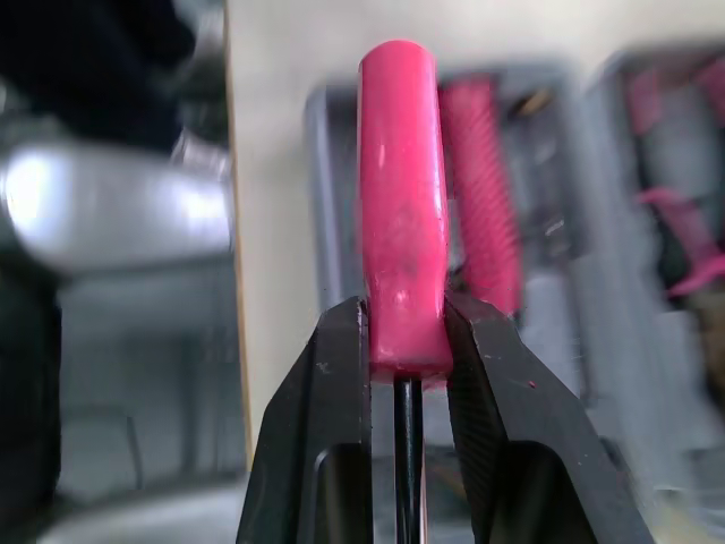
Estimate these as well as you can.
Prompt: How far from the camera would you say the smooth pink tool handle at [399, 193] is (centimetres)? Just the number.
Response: 9.2

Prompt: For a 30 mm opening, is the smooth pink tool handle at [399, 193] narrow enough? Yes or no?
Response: Yes

